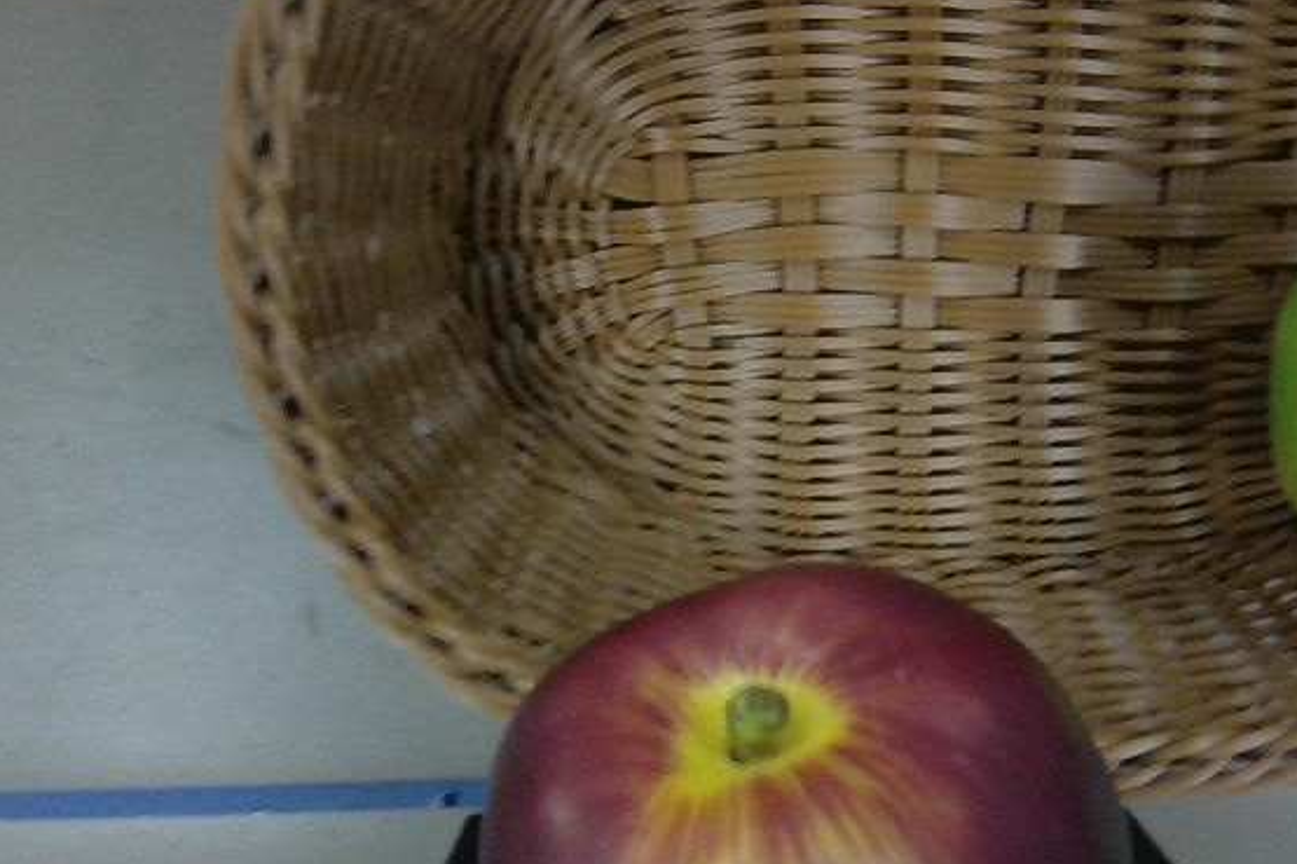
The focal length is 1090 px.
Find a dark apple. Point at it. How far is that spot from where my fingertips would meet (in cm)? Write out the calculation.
Where the fingertips would meet: at (791, 851), depth ≈ 16.0 cm
Dark apple: at (804, 797), depth ≈ 11.5 cm
Forward = object depth − fingertip depth = 11.5 − 16.0 = -4.5 cm
Right of the fingertips ≈ -0.2 cm
Down from the fingertips ≈ -2.2 cm
Total distance = √(forward² + right² + down²) = √((-4.5)² + (-0.2)² + (-2.2)²) = 5.0 cm
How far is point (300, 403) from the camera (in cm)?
22.8
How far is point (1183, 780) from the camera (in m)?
0.250
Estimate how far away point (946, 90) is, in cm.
27.3
